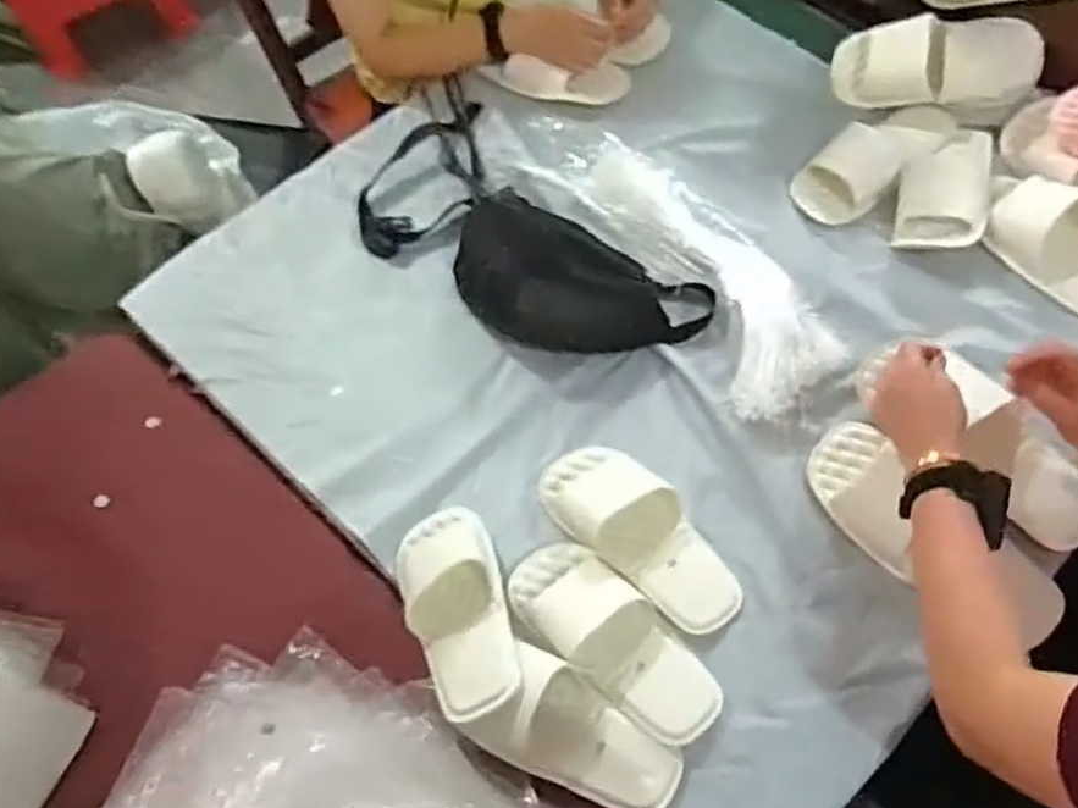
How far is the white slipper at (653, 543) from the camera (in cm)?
82.7
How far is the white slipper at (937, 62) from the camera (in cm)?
102.5
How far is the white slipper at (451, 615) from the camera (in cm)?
80.5
